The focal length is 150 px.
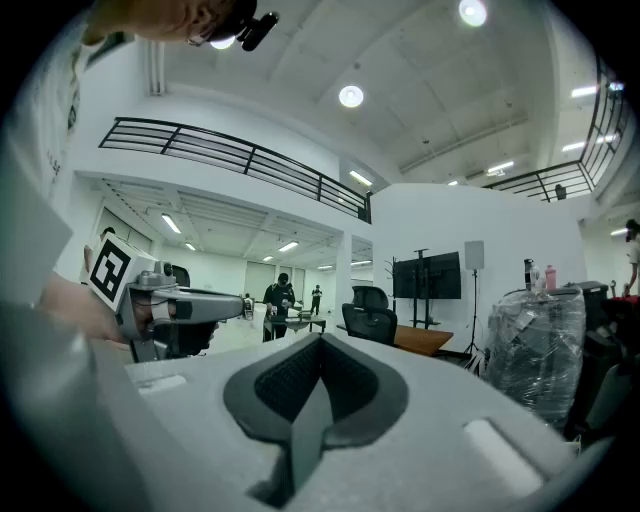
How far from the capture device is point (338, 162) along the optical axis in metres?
3.754

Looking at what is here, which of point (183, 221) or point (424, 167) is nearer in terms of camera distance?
point (183, 221)

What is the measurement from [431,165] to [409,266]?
528.8 cm

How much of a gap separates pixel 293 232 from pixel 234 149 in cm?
230.3

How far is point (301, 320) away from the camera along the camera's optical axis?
2.315 meters

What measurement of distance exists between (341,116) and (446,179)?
5.181 metres

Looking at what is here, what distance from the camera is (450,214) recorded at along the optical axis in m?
2.100

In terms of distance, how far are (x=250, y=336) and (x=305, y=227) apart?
10.372ft

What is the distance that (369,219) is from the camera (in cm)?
375.4

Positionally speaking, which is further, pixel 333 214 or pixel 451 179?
pixel 451 179

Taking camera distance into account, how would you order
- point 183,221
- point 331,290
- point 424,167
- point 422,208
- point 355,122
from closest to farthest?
point 422,208
point 183,221
point 355,122
point 424,167
point 331,290

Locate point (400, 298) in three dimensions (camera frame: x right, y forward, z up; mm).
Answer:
(1387, 2441, -751)

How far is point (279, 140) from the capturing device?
9.214 ft

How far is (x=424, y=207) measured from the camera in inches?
99.66

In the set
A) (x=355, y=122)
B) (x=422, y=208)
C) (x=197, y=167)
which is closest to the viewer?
(x=197, y=167)

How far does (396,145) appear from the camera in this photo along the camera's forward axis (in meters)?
4.486

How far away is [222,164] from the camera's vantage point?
205.7cm

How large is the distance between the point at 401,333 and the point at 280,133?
166.25 inches

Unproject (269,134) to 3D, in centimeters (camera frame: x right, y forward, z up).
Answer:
(-114.3, 268.7, 266.0)

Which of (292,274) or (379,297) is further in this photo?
(292,274)

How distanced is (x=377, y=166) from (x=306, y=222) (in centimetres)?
361.9

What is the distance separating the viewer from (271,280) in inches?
246.16

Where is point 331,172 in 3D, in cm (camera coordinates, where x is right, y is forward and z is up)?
(24.5, 352.4, 210.6)
